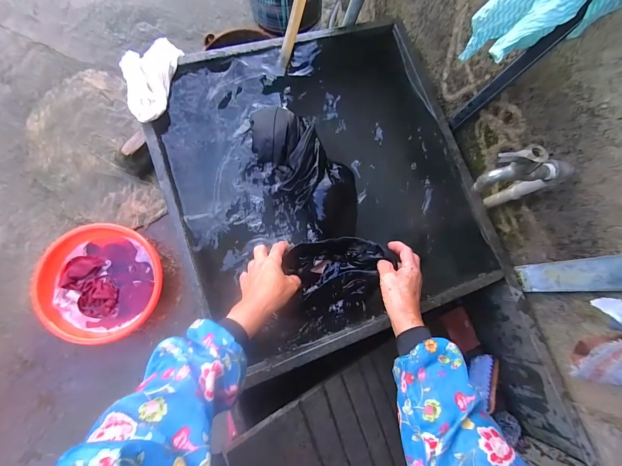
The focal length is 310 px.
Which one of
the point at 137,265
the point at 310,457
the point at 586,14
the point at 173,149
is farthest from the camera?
the point at 137,265

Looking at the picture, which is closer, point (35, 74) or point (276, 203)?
point (276, 203)

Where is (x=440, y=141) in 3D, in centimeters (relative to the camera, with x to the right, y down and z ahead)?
(24.9, -17.7, 60.1)

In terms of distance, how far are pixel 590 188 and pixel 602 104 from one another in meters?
0.110

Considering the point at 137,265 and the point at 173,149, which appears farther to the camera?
the point at 137,265

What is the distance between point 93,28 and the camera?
1.147 metres

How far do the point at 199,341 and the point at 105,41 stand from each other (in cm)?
131.6

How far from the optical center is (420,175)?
593 mm

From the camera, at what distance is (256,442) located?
0.446 m

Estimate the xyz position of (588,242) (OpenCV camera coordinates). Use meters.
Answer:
(0.406, 0.014, 0.455)

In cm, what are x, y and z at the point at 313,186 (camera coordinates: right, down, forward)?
(0.5, -8.1, 54.0)

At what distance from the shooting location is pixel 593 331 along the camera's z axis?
48.9 centimetres

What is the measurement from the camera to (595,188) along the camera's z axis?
421mm

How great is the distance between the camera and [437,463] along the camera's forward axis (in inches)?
12.01

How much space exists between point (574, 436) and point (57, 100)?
1686mm

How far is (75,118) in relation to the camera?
110.9 centimetres

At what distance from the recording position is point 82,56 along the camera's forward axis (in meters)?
1.142

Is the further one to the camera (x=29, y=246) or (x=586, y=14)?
(x=29, y=246)

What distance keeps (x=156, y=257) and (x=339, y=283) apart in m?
0.728

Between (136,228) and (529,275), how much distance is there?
1.146 meters

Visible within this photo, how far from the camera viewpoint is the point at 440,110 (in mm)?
612

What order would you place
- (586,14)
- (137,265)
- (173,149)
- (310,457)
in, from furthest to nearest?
(137,265), (173,149), (310,457), (586,14)

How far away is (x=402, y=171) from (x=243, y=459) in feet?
1.758
